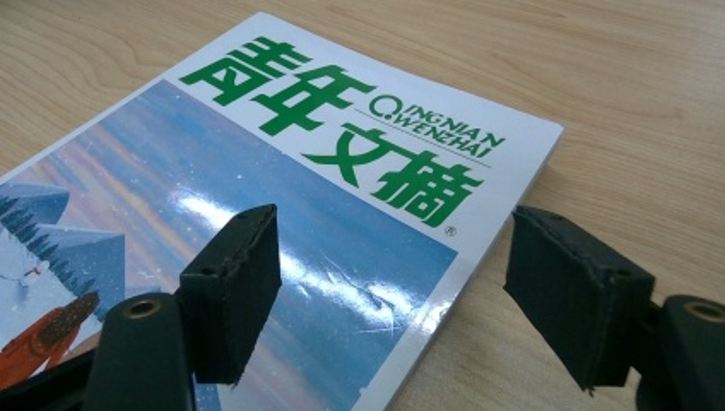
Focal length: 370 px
**Question:** i need the depth for the spot at pixel <707, 197>
A rough figure will do.
**Answer:** 156 millimeters

**Question:** i need the depth for the spot at pixel <192, 209>
A rough figure will do.
**Answer:** 146 millimeters

**Question:** distance from camera to the spot at pixel <542, 192>? A rough figure will do.
**Answer:** 162 millimeters

**Question:** What's the camera's distance to the spot at pixel <676, 264>? A rough figure will do.
**Answer:** 141 millimeters

**Question:** Pick the nearer of the spot at pixel <530, 177> and the spot at pixel <428, 339>.
**Answer:** The spot at pixel <428, 339>

**Question:** depth of the spot at pixel <462, 142>
A rough figure will do.
**Answer:** 153 millimeters

